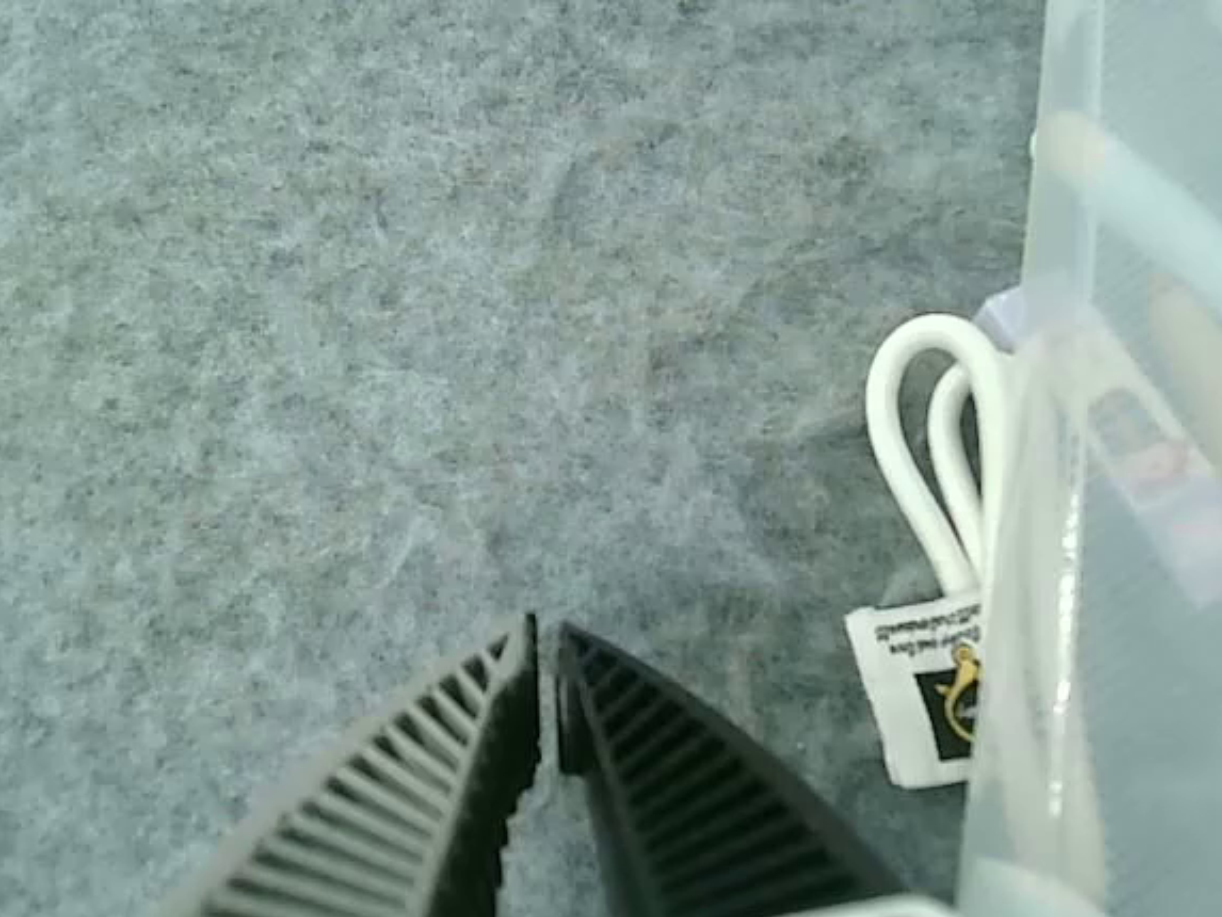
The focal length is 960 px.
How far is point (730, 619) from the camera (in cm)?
14.9
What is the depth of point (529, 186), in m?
0.175
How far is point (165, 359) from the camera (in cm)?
18.3
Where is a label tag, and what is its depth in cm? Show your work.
Pixel: (918, 649)
Edge pixels: (912, 605), (937, 783)
Span in pixels = sqrt((937 - 912)**2 + (783 - 605)**2) = 180 px
Actual span ~ 2.6 cm
Depth = focal length * actual span / span in pixels = 960 * 2.6 / 180 = 13.9 cm
